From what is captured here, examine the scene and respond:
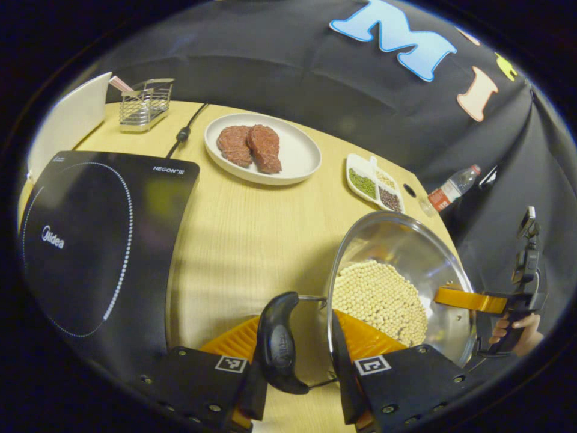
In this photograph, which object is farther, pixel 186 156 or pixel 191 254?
pixel 186 156

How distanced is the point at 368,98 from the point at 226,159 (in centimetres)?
45.0

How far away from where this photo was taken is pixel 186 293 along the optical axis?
15.2 centimetres

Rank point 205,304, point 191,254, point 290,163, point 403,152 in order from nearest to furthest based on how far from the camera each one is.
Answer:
point 205,304
point 191,254
point 290,163
point 403,152

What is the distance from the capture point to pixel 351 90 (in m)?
0.398

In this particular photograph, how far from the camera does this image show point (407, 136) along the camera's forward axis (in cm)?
51.6

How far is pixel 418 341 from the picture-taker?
15.9 centimetres

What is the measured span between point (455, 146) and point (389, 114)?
1.251 feet

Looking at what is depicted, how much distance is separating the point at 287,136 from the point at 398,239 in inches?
11.87

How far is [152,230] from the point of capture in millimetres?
132

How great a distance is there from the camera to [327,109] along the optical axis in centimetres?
45.3

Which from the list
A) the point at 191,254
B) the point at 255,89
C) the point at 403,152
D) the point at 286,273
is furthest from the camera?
the point at 403,152

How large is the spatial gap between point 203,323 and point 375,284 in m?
0.204

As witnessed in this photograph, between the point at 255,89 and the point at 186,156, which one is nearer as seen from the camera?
the point at 186,156

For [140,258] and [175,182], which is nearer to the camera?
[140,258]

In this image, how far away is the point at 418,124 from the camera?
1.536 ft

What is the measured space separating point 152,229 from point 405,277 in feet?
1.055

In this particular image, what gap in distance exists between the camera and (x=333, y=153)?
0.430 metres

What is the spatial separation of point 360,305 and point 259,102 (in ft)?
1.774

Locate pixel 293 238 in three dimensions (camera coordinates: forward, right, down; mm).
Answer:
(237, 6, 31)

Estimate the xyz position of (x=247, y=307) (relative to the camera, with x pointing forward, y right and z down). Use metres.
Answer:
(0.166, -0.041, 0.099)

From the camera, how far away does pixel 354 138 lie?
1.755 feet

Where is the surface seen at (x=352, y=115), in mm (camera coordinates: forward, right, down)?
(465, 178, -336)
